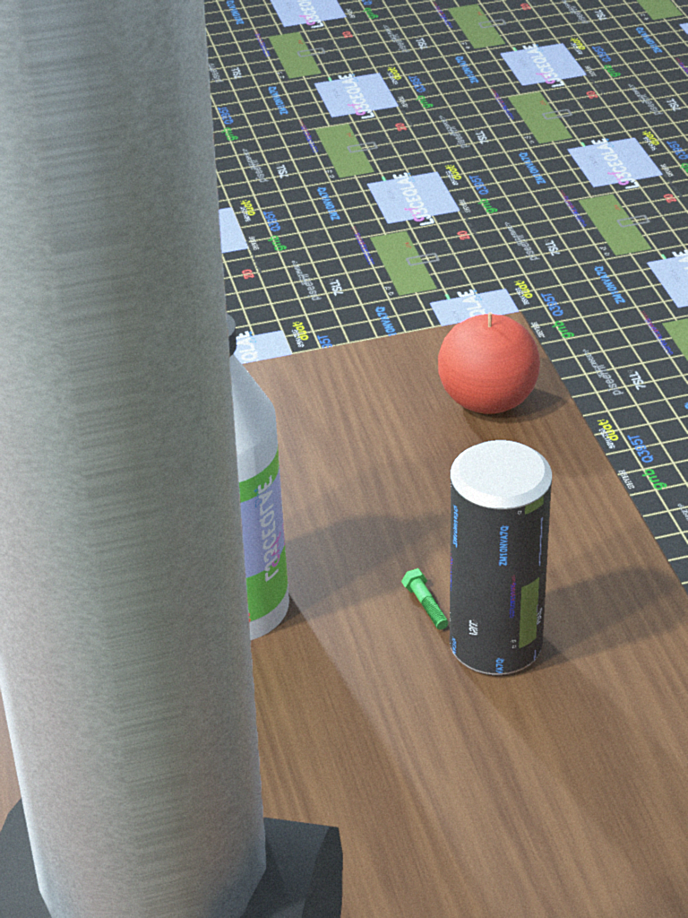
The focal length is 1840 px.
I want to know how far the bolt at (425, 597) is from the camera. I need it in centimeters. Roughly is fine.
107

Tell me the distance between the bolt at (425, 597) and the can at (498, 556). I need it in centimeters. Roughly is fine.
11

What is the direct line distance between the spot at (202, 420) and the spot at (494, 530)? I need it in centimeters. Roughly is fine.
47

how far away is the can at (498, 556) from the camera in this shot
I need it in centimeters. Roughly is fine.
97

